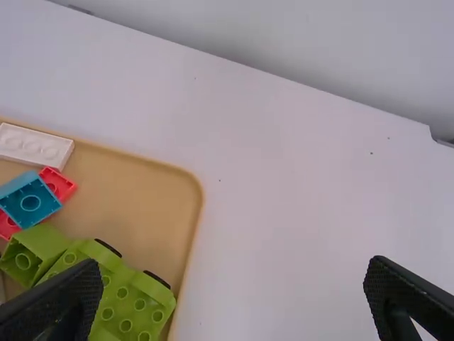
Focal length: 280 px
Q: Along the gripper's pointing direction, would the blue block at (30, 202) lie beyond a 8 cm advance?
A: Yes.
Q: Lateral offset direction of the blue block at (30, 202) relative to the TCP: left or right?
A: Left.
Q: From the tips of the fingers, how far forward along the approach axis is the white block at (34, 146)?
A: 16.9 cm.
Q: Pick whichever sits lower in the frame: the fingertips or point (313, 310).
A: Point (313, 310).
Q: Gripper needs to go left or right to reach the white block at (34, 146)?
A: Left.
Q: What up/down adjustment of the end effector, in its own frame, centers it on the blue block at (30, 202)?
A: Down: 4.2 cm.
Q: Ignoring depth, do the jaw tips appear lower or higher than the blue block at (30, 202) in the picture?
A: Lower.
